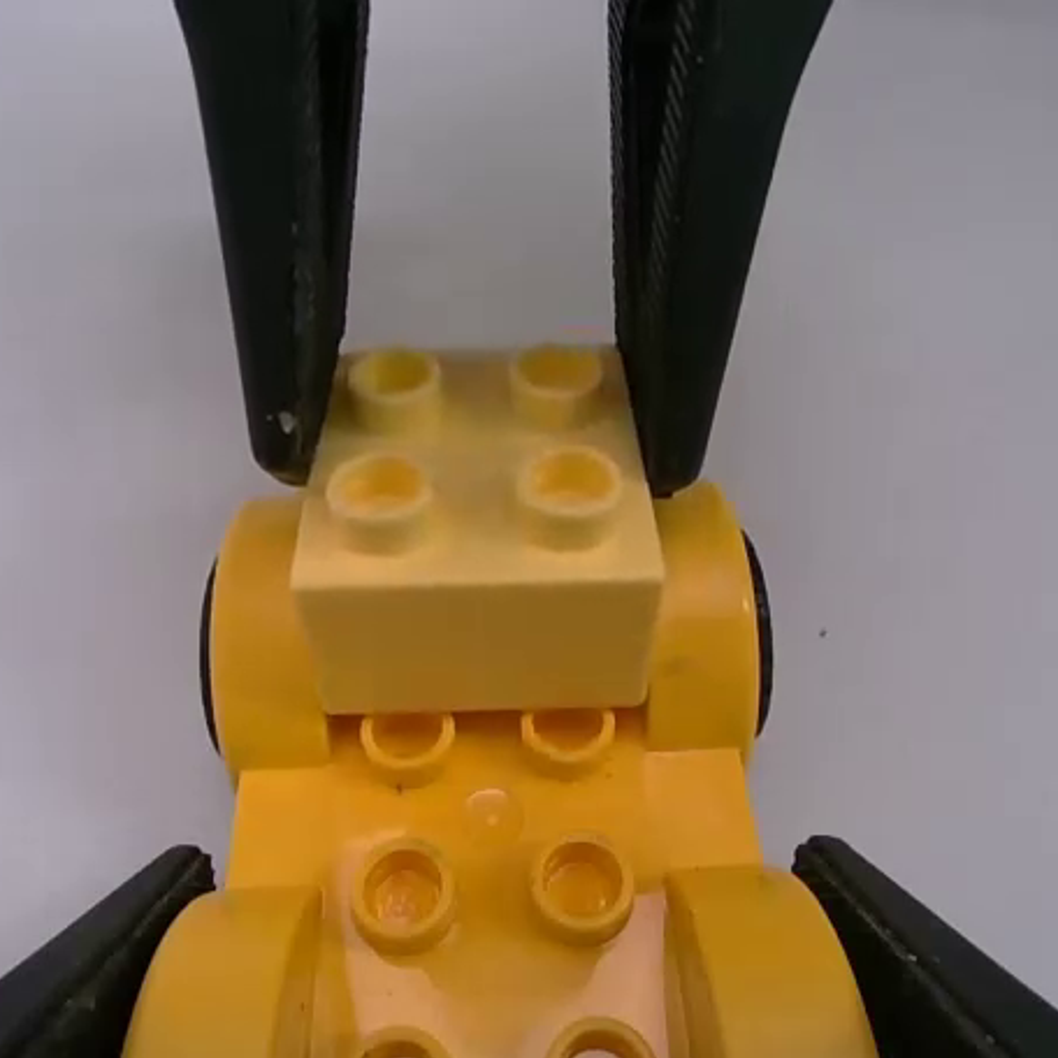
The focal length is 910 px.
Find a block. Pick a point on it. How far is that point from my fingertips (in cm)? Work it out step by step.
Where the fingertips would meet: pixel (509, 894), depth ≈ 9.5 cm
Block: pixel (476, 569), depth ≈ 7.9 cm
Ahead = object depth − fingertip depth = 7.9 − 9.5 = -1.6 cm
Right of the fingertips ≈ -0.3 cm
Down from the fingertips ≈ -3.4 cm
Total distance = √(ahead² + right² + down²) = √((-1.6)² + (-0.3)² + (-3.4)²) = 3.8 cm
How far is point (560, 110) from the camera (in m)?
0.217
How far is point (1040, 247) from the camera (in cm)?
18.2
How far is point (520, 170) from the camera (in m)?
0.200
